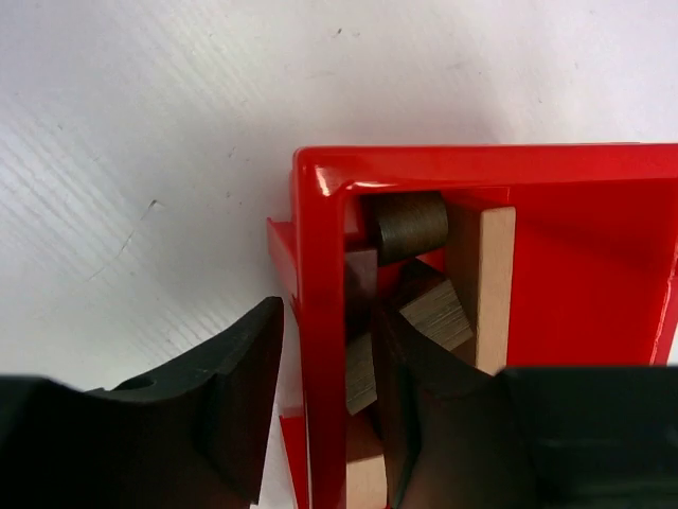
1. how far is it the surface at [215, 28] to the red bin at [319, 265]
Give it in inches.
about 4.0in
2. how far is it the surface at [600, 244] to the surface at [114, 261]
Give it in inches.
about 7.2in
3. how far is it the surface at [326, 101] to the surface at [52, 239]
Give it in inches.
about 4.3in
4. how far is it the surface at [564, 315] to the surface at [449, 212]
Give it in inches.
about 2.9in
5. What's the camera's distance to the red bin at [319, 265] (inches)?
about 3.7in
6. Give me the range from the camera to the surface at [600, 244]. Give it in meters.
about 0.156m
